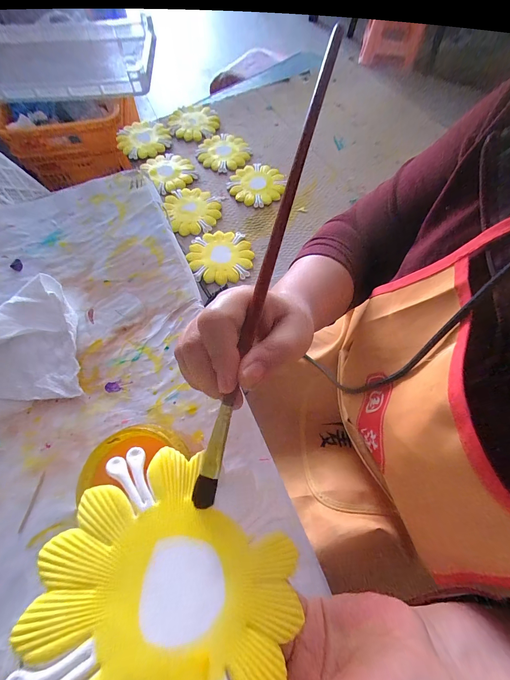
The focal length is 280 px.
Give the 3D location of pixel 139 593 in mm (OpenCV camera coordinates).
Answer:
(-54, 117, 131)

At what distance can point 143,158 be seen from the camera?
26.04 inches

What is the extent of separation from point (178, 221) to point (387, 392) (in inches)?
20.46

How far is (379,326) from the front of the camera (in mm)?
255

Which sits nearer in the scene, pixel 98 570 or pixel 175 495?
pixel 98 570

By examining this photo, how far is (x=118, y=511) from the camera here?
148mm

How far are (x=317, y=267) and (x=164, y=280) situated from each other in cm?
21.3

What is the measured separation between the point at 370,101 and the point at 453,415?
2.603 ft

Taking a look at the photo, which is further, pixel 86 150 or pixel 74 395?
pixel 86 150

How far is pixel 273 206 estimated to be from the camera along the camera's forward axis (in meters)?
0.597

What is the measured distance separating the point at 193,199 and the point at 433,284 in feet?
1.786

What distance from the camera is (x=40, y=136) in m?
0.802

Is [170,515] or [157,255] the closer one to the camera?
[170,515]

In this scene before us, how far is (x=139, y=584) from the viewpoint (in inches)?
5.24

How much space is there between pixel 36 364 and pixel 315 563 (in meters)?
0.365

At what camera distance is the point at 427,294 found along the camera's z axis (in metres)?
0.211

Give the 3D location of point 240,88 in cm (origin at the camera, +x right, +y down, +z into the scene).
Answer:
(-3.9, -68.8, 77.6)

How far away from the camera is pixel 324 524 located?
1.104 feet

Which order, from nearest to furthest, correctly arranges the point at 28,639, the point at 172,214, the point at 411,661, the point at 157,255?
the point at 28,639 < the point at 411,661 < the point at 157,255 < the point at 172,214

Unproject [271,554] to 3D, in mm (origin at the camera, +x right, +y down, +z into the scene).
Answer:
(9, 118, 156)

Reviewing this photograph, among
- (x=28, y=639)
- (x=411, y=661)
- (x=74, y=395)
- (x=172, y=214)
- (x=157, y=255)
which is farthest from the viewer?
(x=172, y=214)

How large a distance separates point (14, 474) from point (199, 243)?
1.468ft

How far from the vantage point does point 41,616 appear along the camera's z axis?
0.119 m
